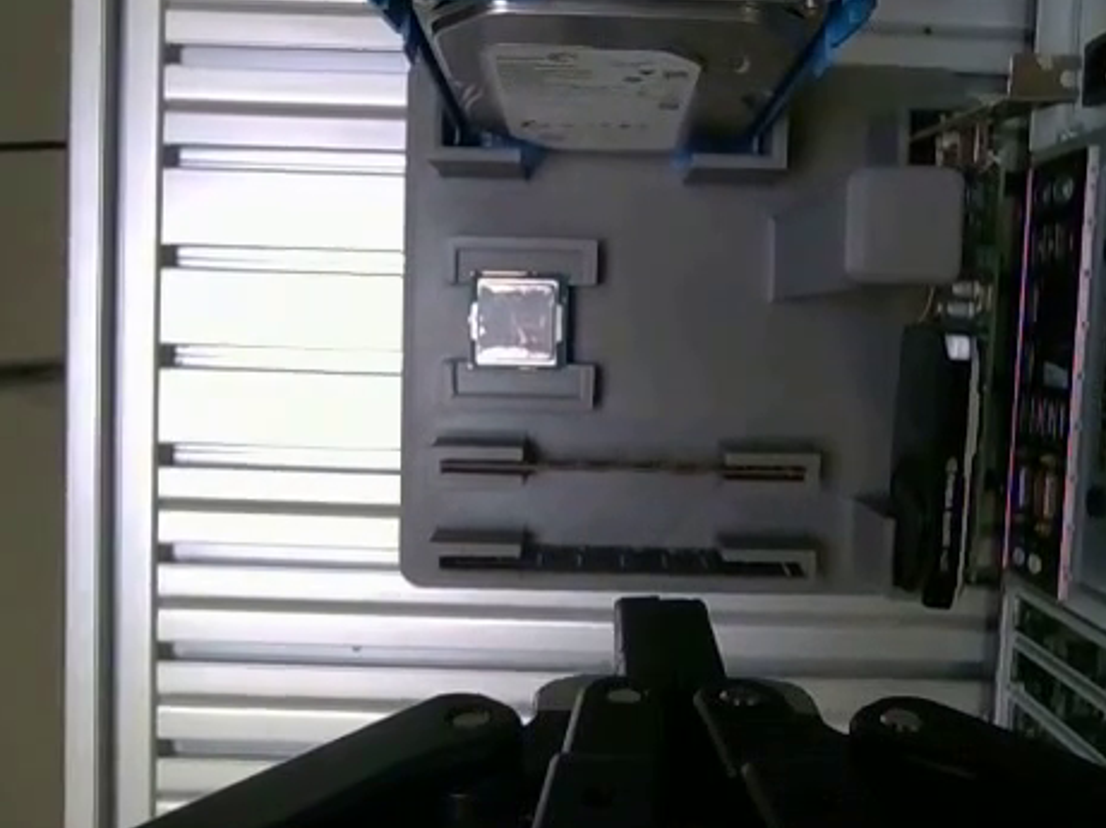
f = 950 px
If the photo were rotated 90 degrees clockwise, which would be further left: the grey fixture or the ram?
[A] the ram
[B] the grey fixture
A
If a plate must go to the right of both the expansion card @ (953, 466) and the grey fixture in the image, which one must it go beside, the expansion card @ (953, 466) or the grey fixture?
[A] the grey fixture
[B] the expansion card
B
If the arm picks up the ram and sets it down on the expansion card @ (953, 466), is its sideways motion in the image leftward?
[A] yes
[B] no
B
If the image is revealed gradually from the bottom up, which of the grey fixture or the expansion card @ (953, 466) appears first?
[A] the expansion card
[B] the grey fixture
A
